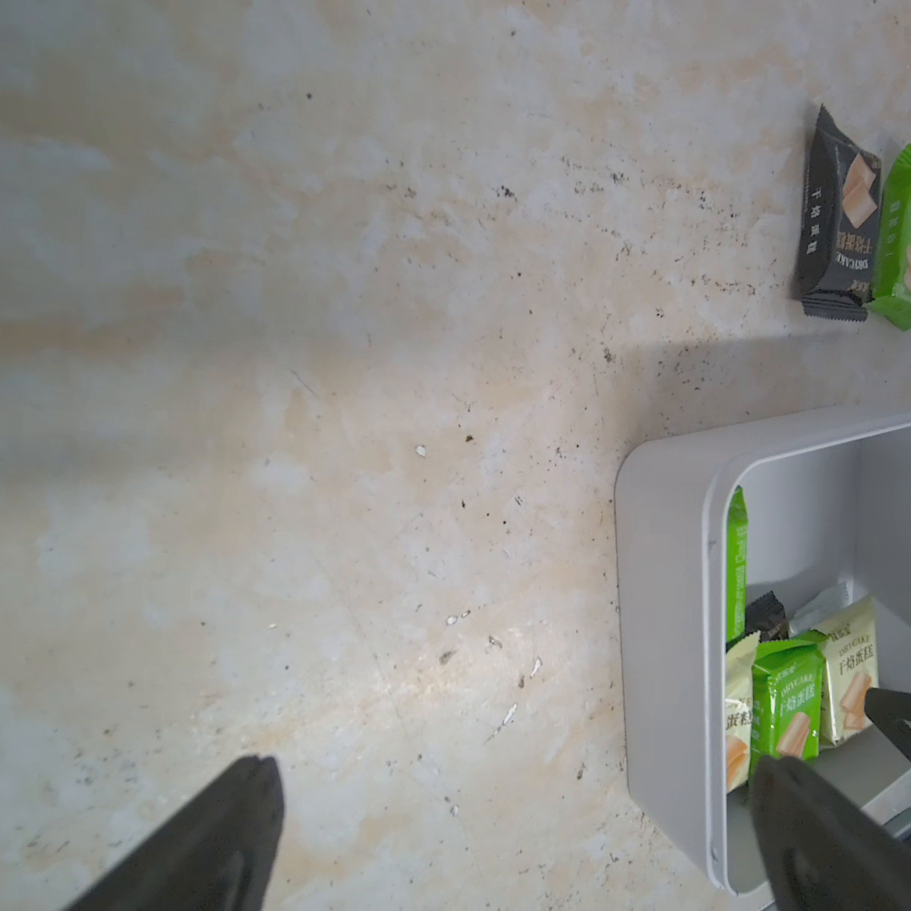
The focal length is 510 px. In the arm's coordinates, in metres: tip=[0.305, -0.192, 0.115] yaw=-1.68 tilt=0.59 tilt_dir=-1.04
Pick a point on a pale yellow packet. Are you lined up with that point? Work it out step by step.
Pale yellow packet: at (745, 650)
Where the gripper would land: (358, 581)
Gap right in the picture ≈ 0.169 m
Gap up in the picture ≈ -0.048 m
Picture right, in the arm's axes = (cos(yaw), sin(yaw)) = (cos(-1.68), sin(-1.68)) = (-0.109, -0.994)
Picture up, in the arm's axes = (-sin(yaw), cos(yaw)) = (0.994, -0.109)
Move = gap right · picture right + gap up · picture up = 0.169 · (-0.109, -0.994) + (-0.048) · (0.994, -0.109) = (-0.066, -0.163) m
New position = tip + move = (0.305, -0.192) + (-0.066, -0.163) = (0.239, -0.355) m
Distance to move = √((-0.066)² + (-0.163)²) = 0.176 m
Lined up (within 0.02 m)? 0.176 ≥ 0.02, so no
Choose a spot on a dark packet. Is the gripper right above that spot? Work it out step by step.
Dark packet: at (836, 238)
Where the gripper would land: (358, 581)
Gap right in the picture ≈ 0.233 m
Gap up in the picture ≈ 0.134 m
Picture right, in the arm's axes = (cos(yaw), sin(yaw)) = (cos(-1.68), sin(-1.68)) = (-0.109, -0.994)
Picture up, in the arm's axes = (-sin(yaw), cos(yaw)) = (0.994, -0.109)
Move = gap right · picture right + gap up · picture up = 0.233 · (-0.109, -0.994) + 0.134 · (0.994, -0.109) = (0.108, -0.246) m
New position = tip + move = (0.305, -0.192) + (0.108, -0.246) = (0.413, -0.438) m
Distance to move = √(0.108² + (-0.246)²) = 0.269 m
Lined up (within 0.02 m)? 0.269 ≥ 0.02, so no
